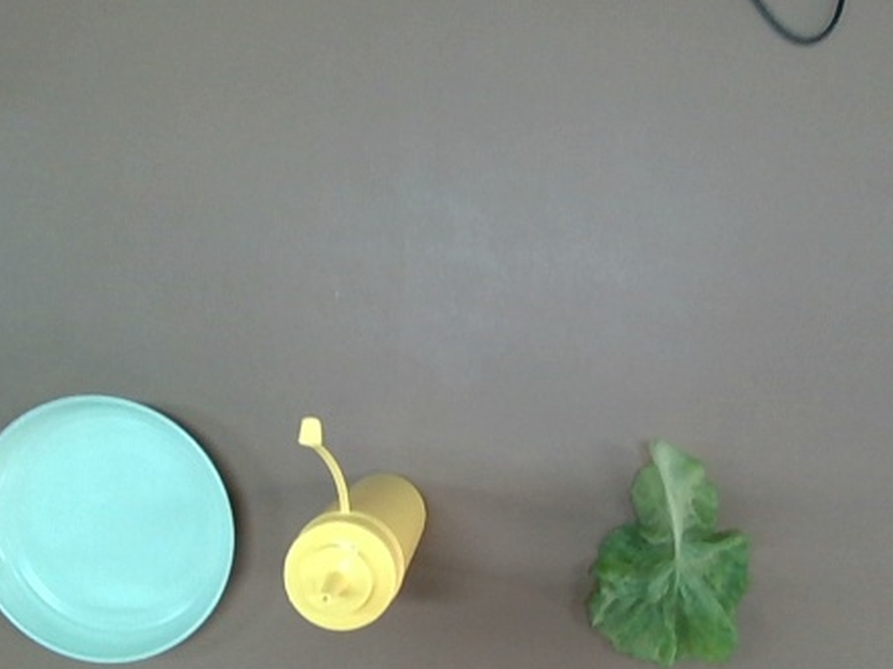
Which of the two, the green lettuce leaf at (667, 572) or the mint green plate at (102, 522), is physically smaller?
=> The green lettuce leaf
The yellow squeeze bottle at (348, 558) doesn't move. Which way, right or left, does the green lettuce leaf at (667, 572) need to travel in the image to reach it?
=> Left
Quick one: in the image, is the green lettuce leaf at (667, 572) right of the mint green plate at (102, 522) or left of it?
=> Right
